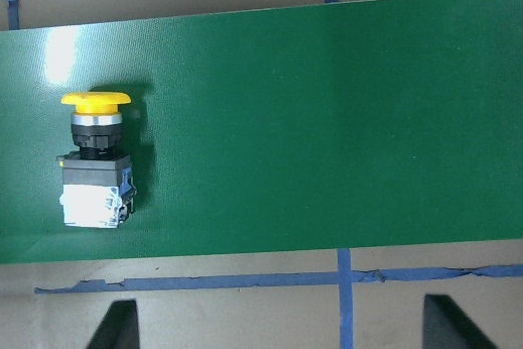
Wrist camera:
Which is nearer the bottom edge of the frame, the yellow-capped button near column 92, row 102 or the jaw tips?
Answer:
The jaw tips
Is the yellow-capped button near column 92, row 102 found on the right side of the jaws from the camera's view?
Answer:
No
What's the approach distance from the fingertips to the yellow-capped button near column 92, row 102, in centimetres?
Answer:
~12.2cm
